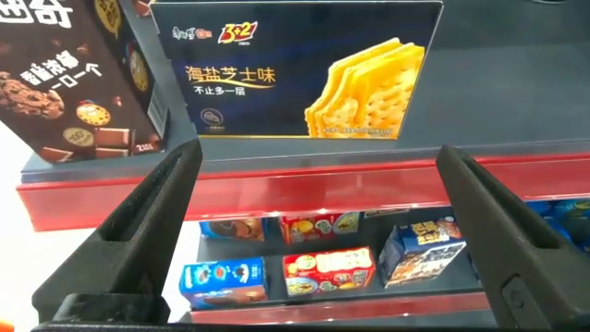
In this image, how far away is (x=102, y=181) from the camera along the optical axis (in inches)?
9.34

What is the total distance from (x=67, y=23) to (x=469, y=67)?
0.33 meters

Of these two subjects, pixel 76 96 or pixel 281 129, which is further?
pixel 281 129

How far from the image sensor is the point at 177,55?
0.20 metres

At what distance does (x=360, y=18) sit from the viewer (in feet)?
0.55

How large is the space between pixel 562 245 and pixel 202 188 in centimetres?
21.7

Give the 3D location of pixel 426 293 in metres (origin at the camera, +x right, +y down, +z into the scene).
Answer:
(0.237, 0.230, 0.547)

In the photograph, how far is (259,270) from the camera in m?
0.50

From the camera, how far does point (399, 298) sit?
549mm

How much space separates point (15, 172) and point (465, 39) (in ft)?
1.43

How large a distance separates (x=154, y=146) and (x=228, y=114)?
0.07 meters

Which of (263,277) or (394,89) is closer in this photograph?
(394,89)

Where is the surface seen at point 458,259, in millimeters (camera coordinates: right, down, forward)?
(309, 177, 578)

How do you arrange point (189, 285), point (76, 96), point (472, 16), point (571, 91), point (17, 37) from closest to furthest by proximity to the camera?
point (17, 37)
point (76, 96)
point (571, 91)
point (472, 16)
point (189, 285)

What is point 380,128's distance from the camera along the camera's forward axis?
23.6 centimetres

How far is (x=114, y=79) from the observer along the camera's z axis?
19.0 centimetres

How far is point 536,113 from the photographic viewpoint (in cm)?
26.4

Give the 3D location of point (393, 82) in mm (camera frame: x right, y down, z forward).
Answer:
(64, -54, 200)

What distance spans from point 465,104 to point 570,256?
227 mm

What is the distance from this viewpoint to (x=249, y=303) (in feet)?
1.78

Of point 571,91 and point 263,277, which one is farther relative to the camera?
point 263,277

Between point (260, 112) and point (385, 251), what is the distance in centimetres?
39.4

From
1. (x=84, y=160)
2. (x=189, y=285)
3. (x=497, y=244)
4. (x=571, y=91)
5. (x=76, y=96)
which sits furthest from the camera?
(x=189, y=285)
